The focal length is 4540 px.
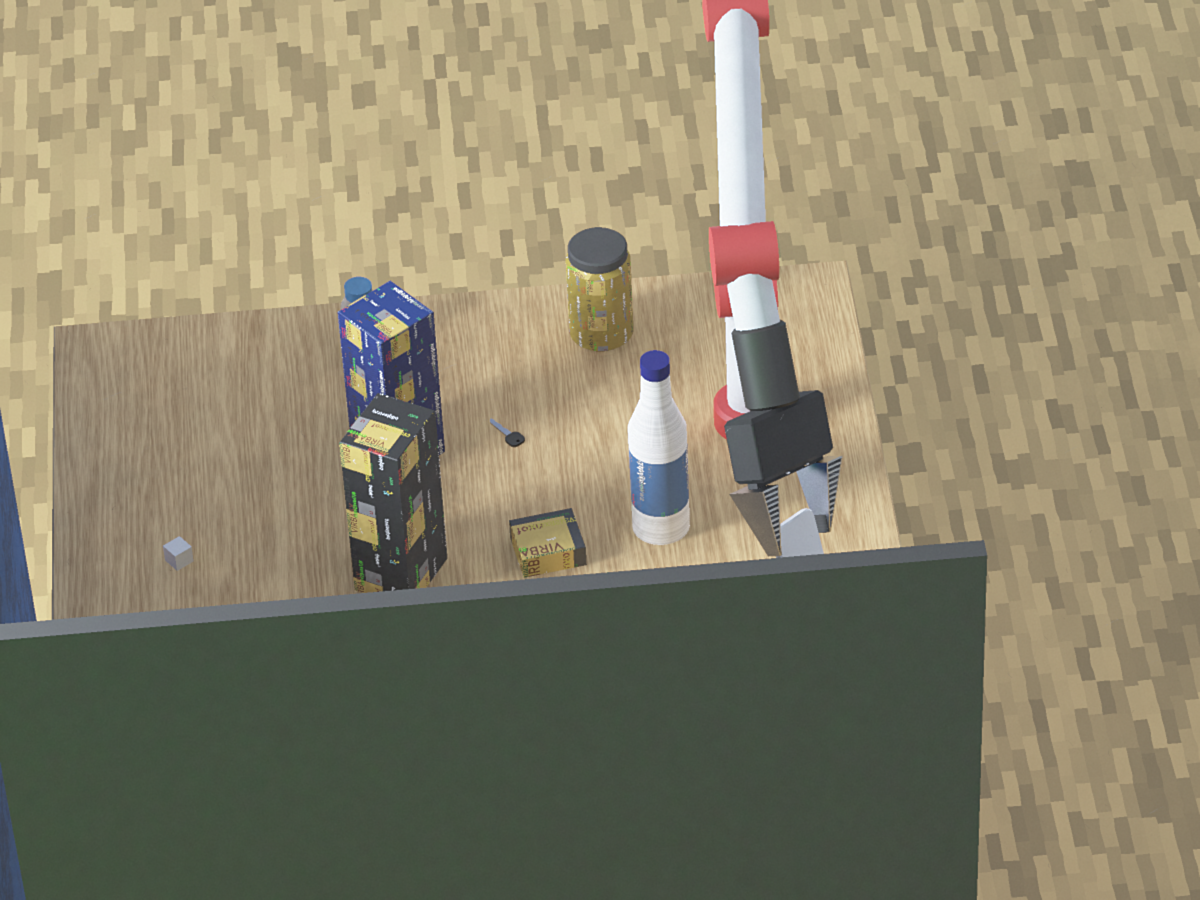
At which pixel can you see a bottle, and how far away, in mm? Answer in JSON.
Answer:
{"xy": [658, 457], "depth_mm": 4632}

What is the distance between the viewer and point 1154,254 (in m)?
6.256

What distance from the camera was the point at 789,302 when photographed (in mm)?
4989

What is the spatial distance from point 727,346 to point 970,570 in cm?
75.6

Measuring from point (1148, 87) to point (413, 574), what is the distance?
2220 millimetres

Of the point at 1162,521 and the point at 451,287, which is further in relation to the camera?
the point at 451,287

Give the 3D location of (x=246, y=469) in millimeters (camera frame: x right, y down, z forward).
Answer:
(-375, 21, 4824)

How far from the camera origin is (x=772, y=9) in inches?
263.44

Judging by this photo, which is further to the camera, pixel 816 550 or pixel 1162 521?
pixel 1162 521

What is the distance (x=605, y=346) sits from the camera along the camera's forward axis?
492.8 cm

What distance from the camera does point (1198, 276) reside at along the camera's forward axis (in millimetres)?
6219

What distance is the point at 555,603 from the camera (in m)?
4.050

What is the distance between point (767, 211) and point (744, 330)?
6.719 feet

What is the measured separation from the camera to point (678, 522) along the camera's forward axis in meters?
4.704

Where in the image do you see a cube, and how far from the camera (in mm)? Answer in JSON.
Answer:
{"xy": [178, 553], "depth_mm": 4703}

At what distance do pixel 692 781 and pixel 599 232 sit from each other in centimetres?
86.5

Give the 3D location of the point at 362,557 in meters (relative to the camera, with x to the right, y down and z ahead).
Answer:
(-0.243, 0.110, 4.643)

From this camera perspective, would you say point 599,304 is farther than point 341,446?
Yes

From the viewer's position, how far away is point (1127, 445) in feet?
19.612
